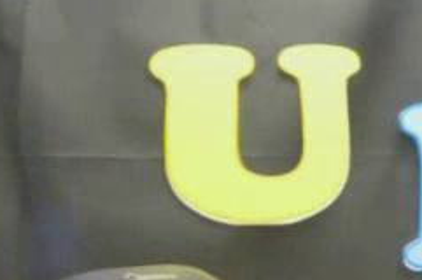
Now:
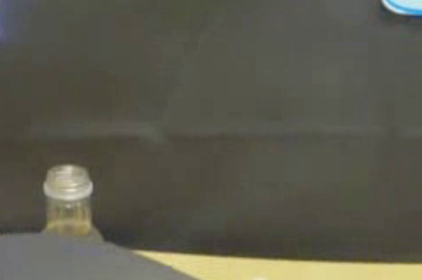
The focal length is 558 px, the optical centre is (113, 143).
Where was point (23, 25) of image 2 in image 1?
out of view
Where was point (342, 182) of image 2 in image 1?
out of view
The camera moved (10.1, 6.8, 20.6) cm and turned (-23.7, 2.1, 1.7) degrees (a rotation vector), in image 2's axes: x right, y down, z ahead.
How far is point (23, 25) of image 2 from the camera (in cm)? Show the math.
In image 1: out of view, so can't triangulate
Estimated depth ≈ 70.8 cm
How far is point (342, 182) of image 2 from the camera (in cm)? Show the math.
In image 1: out of view, so can't triangulate
Estimated depth ≈ 73.1 cm
